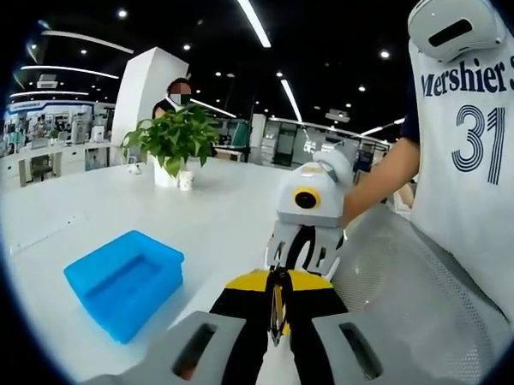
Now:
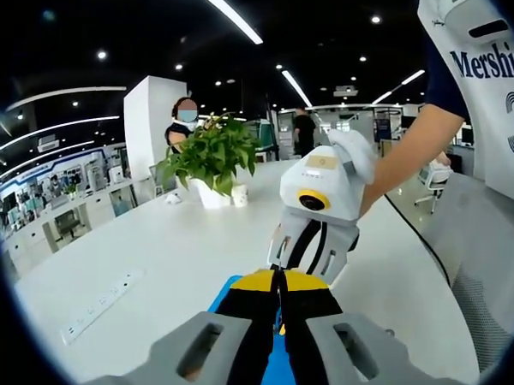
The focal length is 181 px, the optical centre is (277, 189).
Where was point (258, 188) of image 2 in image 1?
[211, 179]
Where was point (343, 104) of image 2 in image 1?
[332, 128]
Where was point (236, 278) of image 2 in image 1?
[136, 232]
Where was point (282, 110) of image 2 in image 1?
[272, 117]
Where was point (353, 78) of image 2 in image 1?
[348, 105]
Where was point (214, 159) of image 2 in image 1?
[170, 142]
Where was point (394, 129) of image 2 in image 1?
[374, 163]
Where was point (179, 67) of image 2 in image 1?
[187, 47]
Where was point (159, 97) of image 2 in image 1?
[159, 71]
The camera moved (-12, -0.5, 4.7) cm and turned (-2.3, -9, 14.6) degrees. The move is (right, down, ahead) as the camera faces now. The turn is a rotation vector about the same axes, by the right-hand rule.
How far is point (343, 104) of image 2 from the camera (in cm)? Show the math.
In image 1: (332, 128)
Lens distortion: too large to triangulate
Estimated depth ~ 495.7 cm
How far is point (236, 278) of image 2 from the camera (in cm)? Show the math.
In image 1: (136, 232)
Lens distortion: too large to triangulate
Estimated depth ~ 22.3 cm
